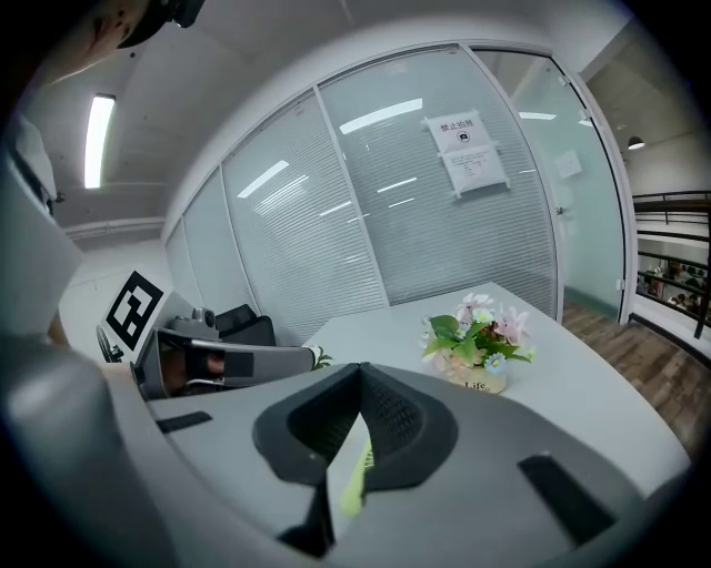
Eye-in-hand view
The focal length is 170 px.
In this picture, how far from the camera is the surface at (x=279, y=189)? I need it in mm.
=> 1026
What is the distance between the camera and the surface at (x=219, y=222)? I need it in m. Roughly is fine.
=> 1.28
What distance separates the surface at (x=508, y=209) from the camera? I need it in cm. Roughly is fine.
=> 69
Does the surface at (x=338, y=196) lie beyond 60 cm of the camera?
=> yes
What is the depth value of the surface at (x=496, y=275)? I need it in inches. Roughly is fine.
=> 31
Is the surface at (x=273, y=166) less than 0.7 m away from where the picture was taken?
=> no
